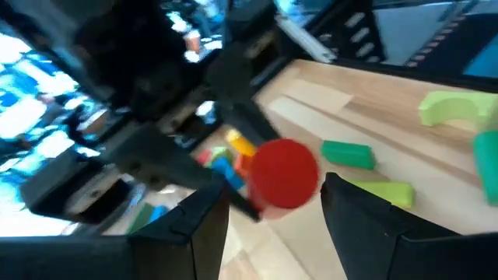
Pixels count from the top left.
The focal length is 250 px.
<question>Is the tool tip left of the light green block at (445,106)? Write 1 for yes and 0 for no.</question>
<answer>1</answer>
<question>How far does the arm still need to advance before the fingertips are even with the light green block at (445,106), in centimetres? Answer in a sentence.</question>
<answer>The gripper's remaining advance to be level with the light green block at (445,106) is 16.5 cm.</answer>
